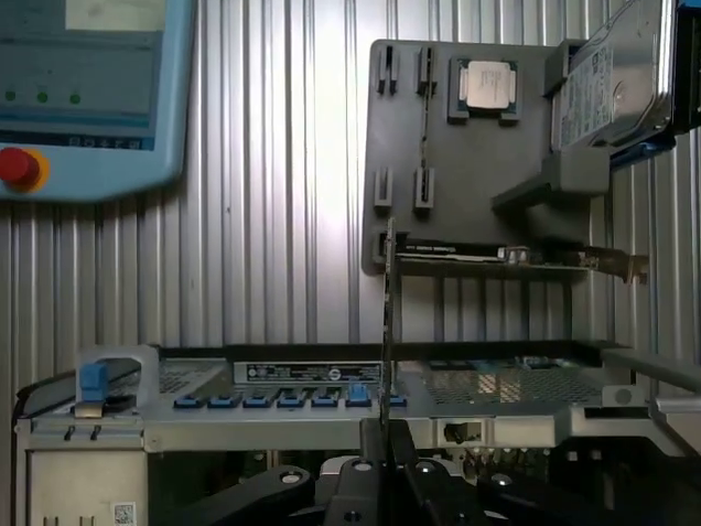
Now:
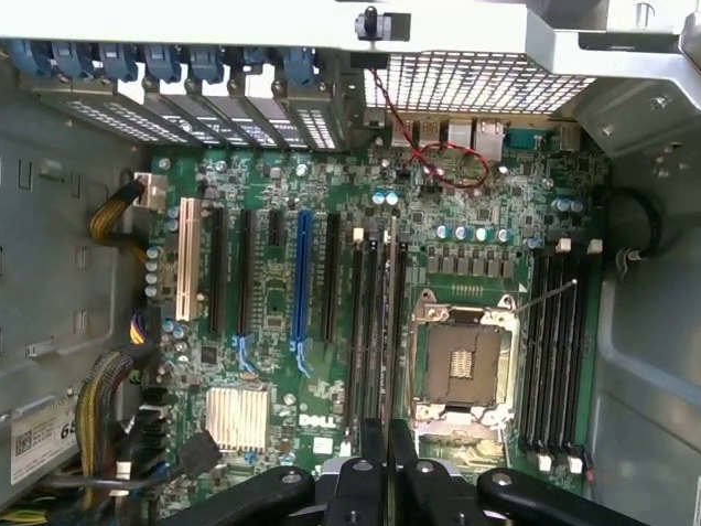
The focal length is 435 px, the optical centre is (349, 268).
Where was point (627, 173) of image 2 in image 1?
hidden
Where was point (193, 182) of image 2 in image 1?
hidden
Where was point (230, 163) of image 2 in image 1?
hidden
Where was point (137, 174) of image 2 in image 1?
hidden
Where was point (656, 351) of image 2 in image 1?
out of view
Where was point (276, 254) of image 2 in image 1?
hidden
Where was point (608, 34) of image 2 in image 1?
[603, 408]
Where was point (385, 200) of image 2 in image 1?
hidden
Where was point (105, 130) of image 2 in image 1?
hidden
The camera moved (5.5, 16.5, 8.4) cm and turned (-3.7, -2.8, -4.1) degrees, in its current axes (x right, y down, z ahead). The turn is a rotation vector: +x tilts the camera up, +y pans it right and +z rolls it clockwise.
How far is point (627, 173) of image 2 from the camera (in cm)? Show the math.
Same point in image 1: hidden, so can't triangulate
Estimated depth ≈ 27.4 cm
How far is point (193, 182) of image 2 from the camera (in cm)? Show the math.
Same point in image 1: hidden, so can't triangulate
Estimated depth ≈ 31.4 cm
